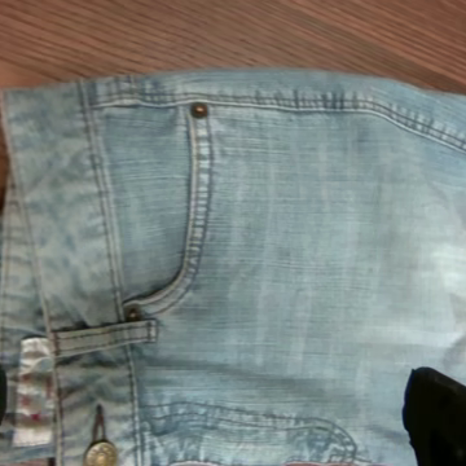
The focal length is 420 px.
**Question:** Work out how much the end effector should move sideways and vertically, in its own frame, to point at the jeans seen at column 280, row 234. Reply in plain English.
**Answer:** It's 0.040 m to the right and 0.031 m down.

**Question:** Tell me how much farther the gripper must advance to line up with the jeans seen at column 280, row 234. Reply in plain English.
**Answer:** Something like 0.139 m.

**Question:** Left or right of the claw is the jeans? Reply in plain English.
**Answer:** right

